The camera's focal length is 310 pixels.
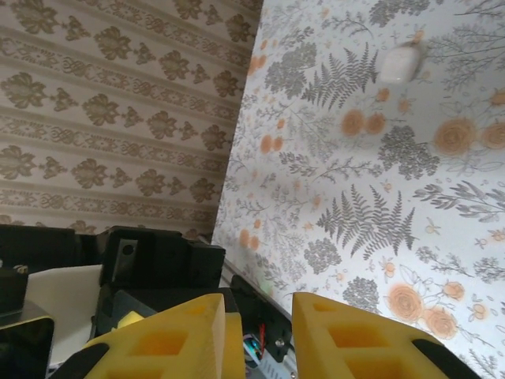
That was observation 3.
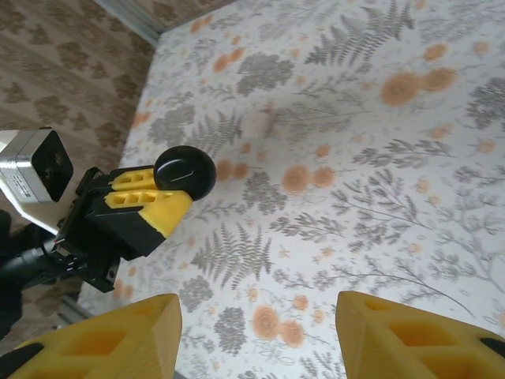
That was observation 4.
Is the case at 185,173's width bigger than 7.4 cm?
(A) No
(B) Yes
A
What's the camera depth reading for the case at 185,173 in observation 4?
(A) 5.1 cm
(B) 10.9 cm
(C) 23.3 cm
C
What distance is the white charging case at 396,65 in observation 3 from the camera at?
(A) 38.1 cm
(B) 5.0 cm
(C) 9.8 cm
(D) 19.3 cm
A
